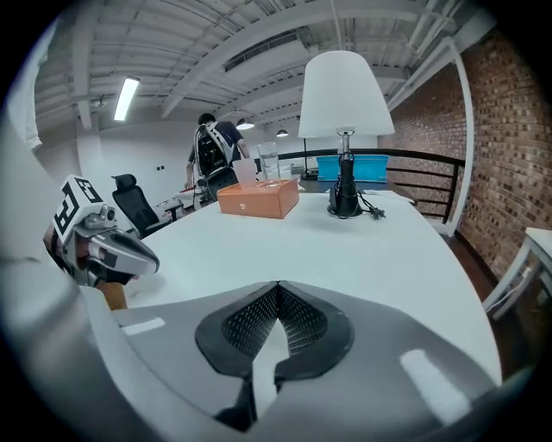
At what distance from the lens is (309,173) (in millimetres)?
1012

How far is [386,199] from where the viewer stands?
1.200 feet

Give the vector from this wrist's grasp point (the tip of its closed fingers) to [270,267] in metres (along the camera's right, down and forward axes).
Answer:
(-0.005, 0.022, 0.087)

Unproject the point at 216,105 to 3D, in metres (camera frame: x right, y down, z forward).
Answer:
(-1.949, -3.537, 3.080)

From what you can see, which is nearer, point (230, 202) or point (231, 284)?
point (231, 284)

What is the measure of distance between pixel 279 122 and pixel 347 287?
245.45 inches

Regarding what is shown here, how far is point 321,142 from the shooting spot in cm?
455.8

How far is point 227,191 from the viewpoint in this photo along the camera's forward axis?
442 mm

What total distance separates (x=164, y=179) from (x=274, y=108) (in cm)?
447.1

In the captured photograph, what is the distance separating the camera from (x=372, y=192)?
1.498 ft

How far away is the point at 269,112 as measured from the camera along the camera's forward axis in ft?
14.047

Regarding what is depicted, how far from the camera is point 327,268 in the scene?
175mm

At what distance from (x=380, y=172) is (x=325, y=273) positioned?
70.5 centimetres

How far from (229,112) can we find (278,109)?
1929 millimetres

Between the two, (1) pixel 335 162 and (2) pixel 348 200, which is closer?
(2) pixel 348 200

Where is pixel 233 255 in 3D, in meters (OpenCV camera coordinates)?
(-0.083, 0.069, 0.228)

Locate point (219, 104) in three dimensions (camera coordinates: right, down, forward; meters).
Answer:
(-1.841, -3.564, 3.094)

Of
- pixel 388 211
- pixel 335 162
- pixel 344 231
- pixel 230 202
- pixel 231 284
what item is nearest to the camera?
pixel 231 284

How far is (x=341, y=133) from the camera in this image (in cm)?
25.9

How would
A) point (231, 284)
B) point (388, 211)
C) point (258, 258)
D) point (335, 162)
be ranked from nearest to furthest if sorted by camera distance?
point (231, 284) < point (258, 258) < point (388, 211) < point (335, 162)

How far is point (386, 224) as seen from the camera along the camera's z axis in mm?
244

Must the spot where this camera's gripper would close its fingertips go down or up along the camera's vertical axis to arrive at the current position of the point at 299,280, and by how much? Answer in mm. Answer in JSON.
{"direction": "down", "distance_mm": 30}

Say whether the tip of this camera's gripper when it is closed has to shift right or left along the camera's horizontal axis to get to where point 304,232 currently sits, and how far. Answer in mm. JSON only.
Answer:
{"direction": "right", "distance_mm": 61}

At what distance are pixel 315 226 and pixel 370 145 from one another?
602.4cm

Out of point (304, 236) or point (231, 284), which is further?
point (304, 236)

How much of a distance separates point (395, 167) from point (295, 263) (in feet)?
6.657

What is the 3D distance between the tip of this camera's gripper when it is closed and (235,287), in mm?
91
